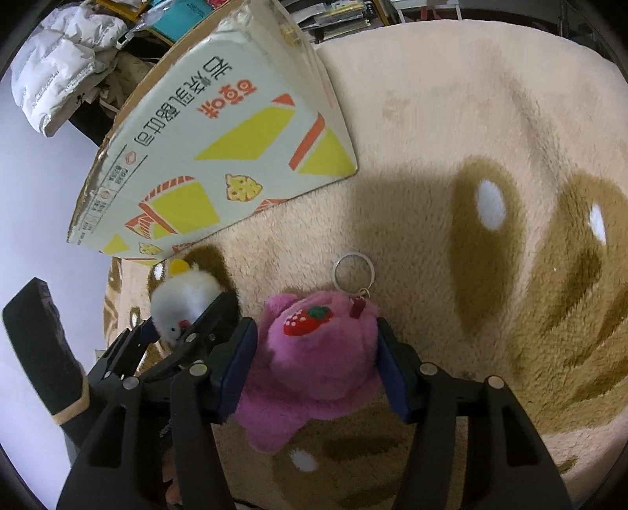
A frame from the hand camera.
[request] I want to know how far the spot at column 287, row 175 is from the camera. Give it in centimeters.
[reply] About 12.9 cm
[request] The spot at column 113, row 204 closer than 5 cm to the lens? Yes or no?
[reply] No
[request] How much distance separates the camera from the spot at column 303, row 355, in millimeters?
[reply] About 88 mm
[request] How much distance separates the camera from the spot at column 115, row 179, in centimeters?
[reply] About 9.4 cm
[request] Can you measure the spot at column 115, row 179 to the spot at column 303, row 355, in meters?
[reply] About 0.133 m
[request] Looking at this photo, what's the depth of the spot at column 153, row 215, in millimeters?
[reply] About 140 mm
